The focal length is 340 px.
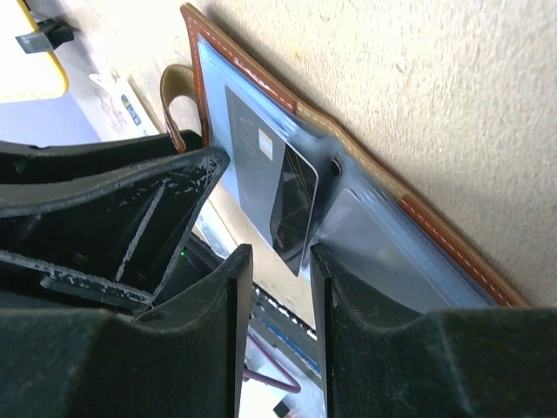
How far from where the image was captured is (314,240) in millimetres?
144

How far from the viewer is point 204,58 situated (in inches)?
5.06

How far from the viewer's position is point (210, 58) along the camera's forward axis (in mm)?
125

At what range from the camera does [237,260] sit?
0.118 metres

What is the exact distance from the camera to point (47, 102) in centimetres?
51.3

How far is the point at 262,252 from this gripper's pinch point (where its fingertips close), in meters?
0.102

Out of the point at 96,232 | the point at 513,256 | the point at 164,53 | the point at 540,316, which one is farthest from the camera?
the point at 164,53

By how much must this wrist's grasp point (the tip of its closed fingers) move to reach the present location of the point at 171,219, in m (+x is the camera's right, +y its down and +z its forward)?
(-0.054, -0.013, 0.017)

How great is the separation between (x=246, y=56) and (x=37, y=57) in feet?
0.867

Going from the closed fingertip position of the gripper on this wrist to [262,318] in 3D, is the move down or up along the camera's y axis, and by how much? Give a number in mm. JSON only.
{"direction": "down", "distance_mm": 96}

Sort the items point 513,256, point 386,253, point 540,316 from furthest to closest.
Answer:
1. point 386,253
2. point 513,256
3. point 540,316

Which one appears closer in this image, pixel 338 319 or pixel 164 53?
pixel 338 319

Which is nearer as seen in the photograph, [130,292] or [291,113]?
[291,113]

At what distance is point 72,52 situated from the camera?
32.4cm

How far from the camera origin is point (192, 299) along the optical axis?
8.5 centimetres

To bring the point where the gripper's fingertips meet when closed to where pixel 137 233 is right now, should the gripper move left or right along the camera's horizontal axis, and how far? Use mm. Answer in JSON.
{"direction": "left", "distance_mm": 66}

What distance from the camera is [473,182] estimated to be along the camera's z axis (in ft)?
0.276

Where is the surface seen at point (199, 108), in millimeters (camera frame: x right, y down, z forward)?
(-42, -52, 168)

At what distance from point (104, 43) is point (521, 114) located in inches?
10.42

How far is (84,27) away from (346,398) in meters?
0.298

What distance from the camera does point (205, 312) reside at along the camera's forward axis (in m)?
0.075

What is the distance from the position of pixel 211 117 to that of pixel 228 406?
4.77 inches

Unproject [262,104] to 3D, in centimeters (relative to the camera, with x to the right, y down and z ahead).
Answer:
(-0.7, -3.7, 11.5)

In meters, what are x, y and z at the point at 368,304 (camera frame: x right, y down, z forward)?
(0.020, 0.021, 0.081)

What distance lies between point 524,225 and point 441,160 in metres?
0.024

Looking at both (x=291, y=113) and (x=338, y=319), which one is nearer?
(x=338, y=319)

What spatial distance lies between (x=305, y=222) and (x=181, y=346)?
0.296 feet
